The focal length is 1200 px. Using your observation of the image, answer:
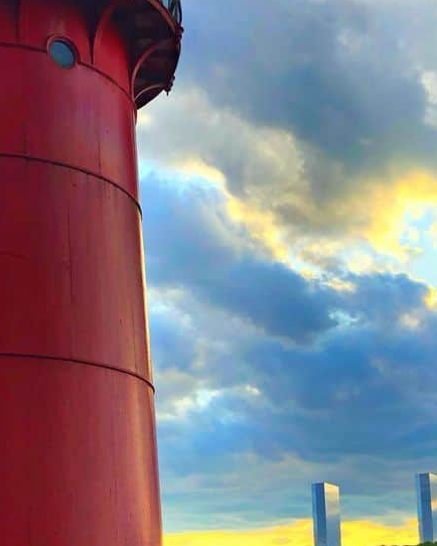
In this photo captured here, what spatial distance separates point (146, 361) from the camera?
1132cm

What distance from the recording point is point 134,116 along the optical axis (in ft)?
39.8

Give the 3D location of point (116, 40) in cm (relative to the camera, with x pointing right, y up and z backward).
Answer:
(-98, 219, -1179)

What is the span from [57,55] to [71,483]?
389 centimetres

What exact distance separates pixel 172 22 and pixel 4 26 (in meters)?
1.84

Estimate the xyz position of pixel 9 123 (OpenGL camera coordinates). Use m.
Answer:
(-1.82, 1.28, -10.65)

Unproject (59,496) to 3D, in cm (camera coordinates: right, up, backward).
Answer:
(-131, -184, -974)

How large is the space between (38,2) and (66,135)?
1202mm

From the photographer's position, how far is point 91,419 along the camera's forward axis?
10197 millimetres

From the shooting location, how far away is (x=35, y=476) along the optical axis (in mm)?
9690

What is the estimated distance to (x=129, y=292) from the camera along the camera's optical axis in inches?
437

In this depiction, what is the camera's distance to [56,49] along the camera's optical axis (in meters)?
11.1

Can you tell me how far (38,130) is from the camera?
10731 mm

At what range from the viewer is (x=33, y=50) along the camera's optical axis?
10.9 m

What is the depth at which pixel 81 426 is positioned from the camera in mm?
10105

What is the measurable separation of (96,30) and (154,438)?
12.5ft

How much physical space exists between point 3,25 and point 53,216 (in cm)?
175
